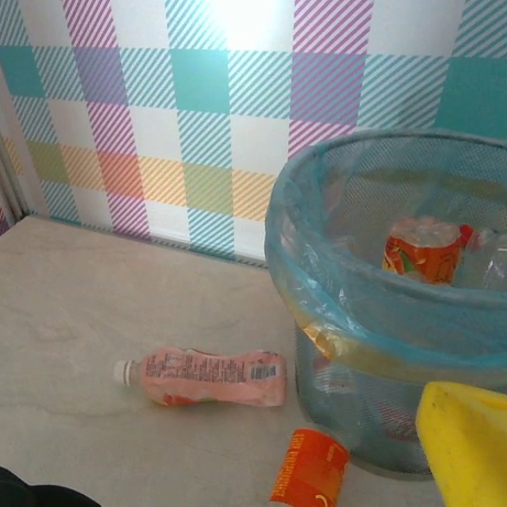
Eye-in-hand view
Query: After a vertical flip of this frame, where would the pale bottle at <500, 258> appear: right or left?
A) left B) right
Result: B
Query: If the orange bottle at <309, 471> is to end up where the pale bottle at <500, 258> is now, must it go right or left in the camera view?
A) left B) right
Result: B
Query: To wedge a folded napkin into the gap between the orange bottle at <309, 471> and the orange-labelled bottle at <426, 252>, which side of the orange bottle at <309, 471> should it go against, from the camera's view: right or left?
A) left B) right
Result: B
Query: Exchanging the orange-labelled bottle at <426, 252> with the pink bottle at <204, 377>, does the orange-labelled bottle at <426, 252> travel toward the image's left or right side?
A) right B) left
Result: B
Query: Reading the photo as a north-up map, which of the orange bottle at <309, 471> or the orange-labelled bottle at <426, 252> would you reach first when walking in from its northern edge?
A) the orange-labelled bottle B) the orange bottle
Result: A
Query: Using the usual image convention with the origin at the top-left corner, which has a greater row index: the pink bottle at <204, 377> or the pale bottle at <500, 258>?
A) the pink bottle B) the pale bottle
Result: A
